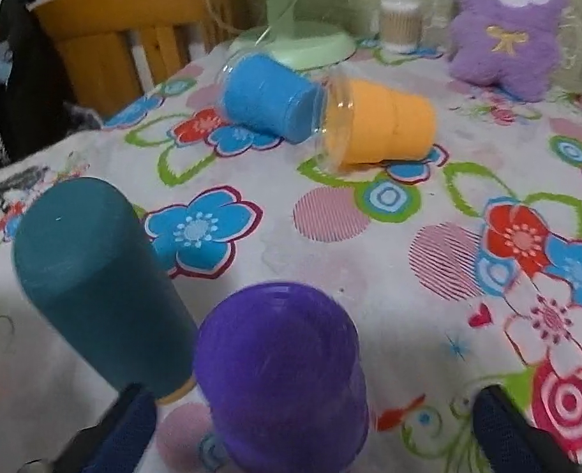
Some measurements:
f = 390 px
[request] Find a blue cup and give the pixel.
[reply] (270, 96)
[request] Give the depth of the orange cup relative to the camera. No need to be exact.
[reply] 0.26 metres.
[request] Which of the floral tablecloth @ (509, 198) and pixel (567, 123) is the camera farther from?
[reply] Pixel (567, 123).
